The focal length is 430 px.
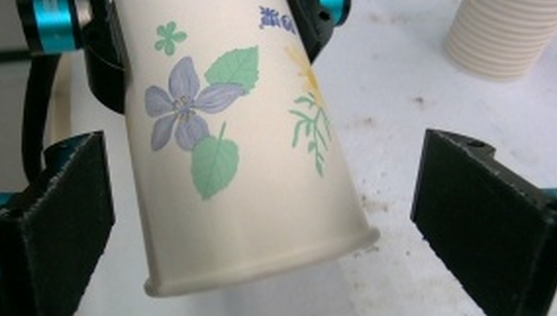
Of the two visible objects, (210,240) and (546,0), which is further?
(546,0)

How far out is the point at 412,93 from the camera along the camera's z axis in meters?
0.348

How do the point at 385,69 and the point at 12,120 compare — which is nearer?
the point at 385,69

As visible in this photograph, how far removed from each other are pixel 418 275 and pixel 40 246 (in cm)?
21.2

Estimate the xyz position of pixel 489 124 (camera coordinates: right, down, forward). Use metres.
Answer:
(0.152, -0.024, 0.331)

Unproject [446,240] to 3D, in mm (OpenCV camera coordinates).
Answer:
(40, 20, 106)

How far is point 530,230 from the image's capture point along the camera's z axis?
7.8 centimetres

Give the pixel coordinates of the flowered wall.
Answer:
(236,130)

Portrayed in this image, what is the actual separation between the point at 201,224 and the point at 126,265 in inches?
5.40

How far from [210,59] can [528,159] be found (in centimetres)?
26.8

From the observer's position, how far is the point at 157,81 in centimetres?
12.0

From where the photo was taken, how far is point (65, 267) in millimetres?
77

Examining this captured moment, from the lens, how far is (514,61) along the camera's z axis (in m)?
0.359

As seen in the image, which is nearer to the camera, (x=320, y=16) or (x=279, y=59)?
(x=279, y=59)

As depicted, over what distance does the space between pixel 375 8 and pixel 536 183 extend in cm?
22.5

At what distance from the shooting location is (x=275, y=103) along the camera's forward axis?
0.117 metres

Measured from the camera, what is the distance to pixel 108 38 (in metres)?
0.124

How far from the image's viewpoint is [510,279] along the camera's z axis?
82 millimetres
